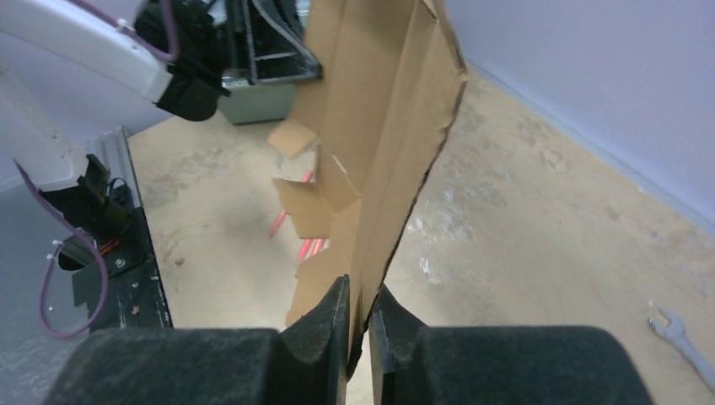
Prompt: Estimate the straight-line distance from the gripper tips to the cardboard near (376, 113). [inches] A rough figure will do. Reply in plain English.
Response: About 7 inches.

